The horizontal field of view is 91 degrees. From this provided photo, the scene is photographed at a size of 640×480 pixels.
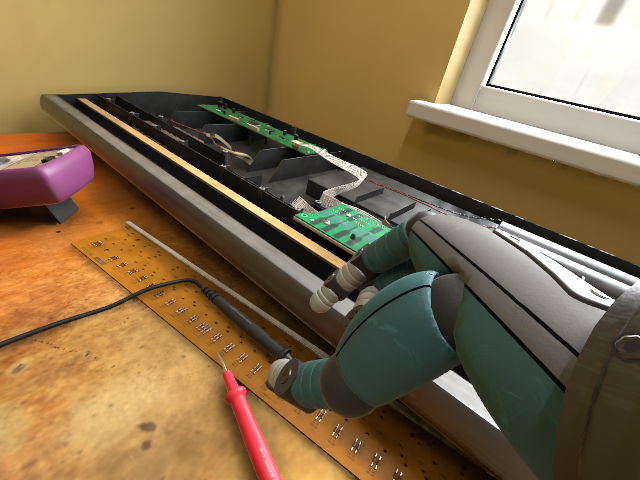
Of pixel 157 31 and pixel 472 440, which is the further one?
pixel 157 31

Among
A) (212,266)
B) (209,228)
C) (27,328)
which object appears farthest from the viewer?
(212,266)

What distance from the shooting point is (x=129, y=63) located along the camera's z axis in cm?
61.7

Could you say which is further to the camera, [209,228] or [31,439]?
[209,228]

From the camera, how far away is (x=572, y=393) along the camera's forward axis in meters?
0.04

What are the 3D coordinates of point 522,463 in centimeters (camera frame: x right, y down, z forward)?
(10.1, 11.1, 15.7)

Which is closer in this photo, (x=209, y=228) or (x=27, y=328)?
(x=27, y=328)

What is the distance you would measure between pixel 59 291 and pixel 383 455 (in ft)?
0.86

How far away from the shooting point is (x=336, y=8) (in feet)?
2.31

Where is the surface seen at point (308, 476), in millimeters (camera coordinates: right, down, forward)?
(-6, 129, 171)

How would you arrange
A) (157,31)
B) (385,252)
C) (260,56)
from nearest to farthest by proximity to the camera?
1. (385,252)
2. (157,31)
3. (260,56)

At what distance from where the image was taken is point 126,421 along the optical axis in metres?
0.18

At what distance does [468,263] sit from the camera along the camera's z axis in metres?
0.07

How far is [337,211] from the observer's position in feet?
1.07

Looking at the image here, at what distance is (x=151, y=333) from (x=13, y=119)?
564mm

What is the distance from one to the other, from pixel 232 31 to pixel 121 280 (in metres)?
0.71

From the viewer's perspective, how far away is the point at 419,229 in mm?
104

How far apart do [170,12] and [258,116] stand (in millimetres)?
253

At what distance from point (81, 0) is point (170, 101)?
0.20 meters

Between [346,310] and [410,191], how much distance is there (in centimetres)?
33.2

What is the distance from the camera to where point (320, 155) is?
0.54 meters

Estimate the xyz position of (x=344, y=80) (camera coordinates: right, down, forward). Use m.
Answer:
(0.058, -0.376, 0.742)

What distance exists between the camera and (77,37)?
542mm
